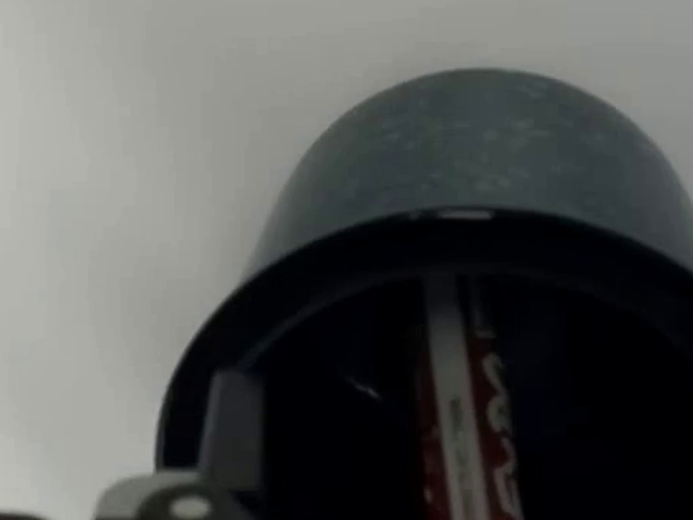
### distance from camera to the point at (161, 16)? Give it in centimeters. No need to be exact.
24 centimeters

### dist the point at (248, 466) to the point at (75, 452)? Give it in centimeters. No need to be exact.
18 centimeters

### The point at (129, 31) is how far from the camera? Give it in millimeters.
247 millimeters

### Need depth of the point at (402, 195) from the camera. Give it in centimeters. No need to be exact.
16 centimeters

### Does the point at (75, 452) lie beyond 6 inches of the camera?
Yes

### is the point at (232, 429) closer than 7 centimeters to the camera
No

